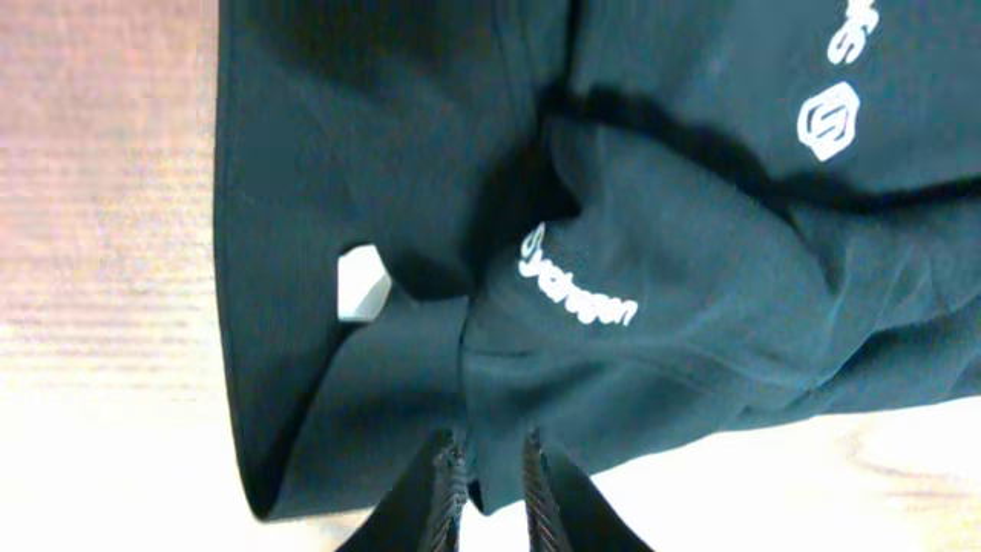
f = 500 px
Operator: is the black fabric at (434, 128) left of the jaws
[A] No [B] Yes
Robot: [B] Yes
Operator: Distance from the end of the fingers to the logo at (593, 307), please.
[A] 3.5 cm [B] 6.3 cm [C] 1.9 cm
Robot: [B] 6.3 cm
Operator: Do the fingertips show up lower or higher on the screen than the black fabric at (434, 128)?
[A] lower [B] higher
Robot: [A] lower
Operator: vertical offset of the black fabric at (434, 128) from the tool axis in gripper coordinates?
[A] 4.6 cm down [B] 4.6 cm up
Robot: [B] 4.6 cm up
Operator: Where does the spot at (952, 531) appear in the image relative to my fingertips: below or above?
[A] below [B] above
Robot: [A] below
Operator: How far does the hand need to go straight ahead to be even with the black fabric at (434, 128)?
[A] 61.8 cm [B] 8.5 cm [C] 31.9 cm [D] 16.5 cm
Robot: [B] 8.5 cm
